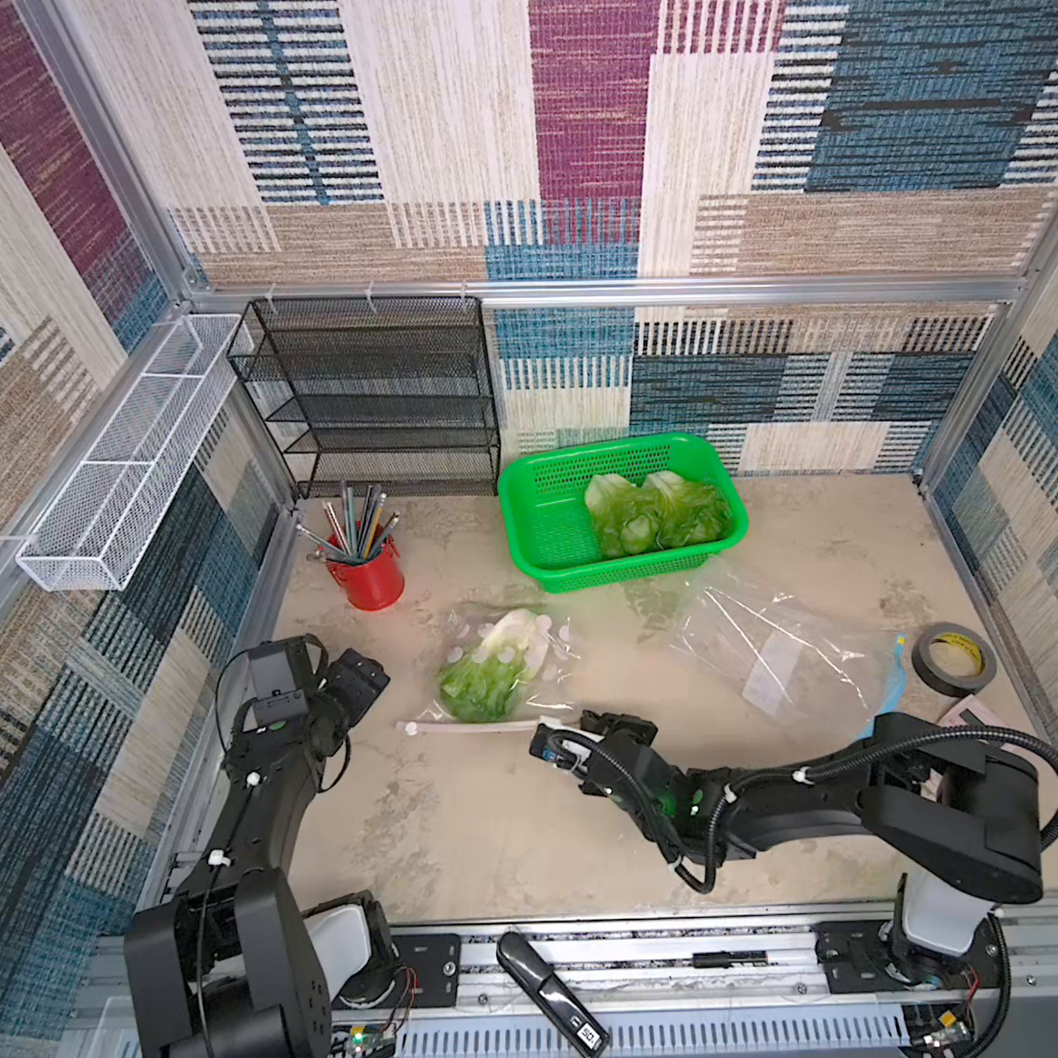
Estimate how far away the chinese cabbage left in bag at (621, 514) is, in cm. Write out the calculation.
Physical size ≈ 14.4 cm
Opposite edges: (607, 472), (635, 555)
Size in pixels = √((635 − 607)² + (555 − 472)²) = 88 px
Focal length ≈ 670 px
Depth = focal length × physical size ÷ size in pixels = 670 × 14.4 ÷ 88 = 109.6 cm
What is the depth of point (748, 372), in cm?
109.8
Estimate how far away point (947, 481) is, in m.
1.219
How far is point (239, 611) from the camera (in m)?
1.105
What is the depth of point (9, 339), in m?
0.665
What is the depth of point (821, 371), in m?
1.097
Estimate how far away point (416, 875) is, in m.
0.818
